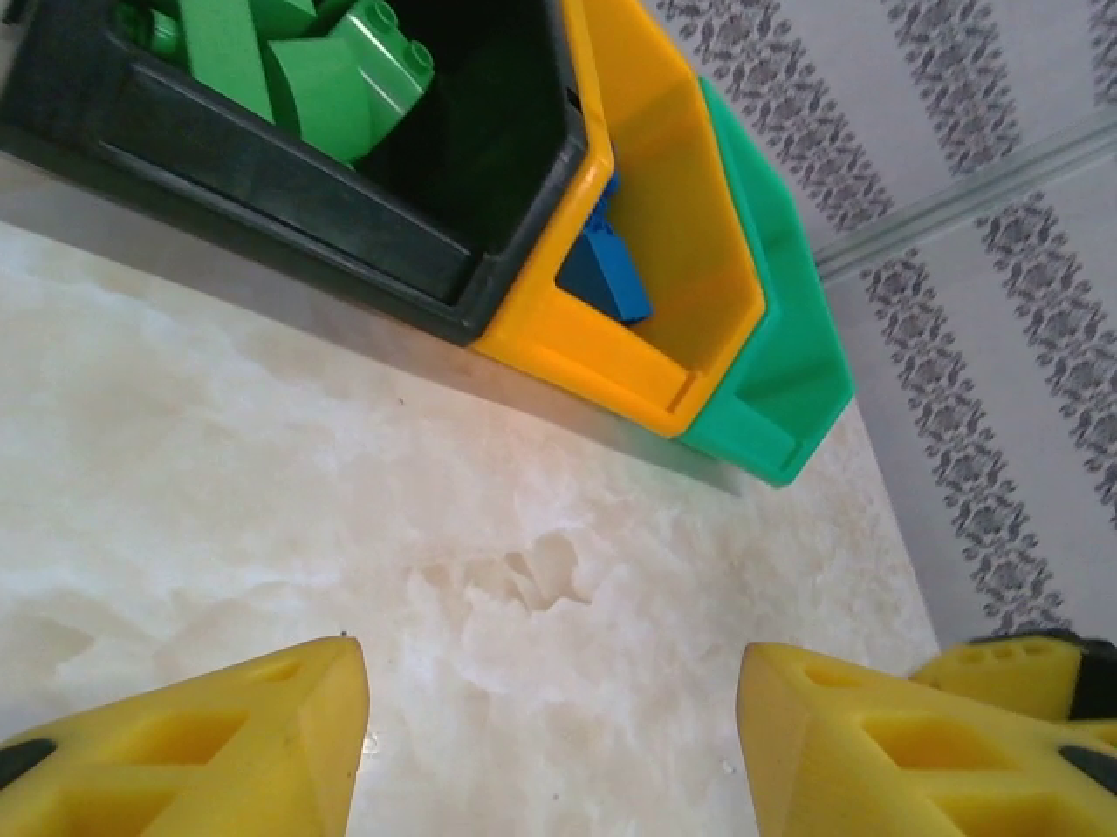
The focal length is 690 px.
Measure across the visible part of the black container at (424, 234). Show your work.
Physical size ≈ 12.2 cm
Opposite edges: (54, 172), (575, 172)
Size in pixels = 575 - 54 = 521 px
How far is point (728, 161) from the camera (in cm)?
31.5
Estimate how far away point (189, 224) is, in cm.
15.0
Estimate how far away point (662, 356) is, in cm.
26.6
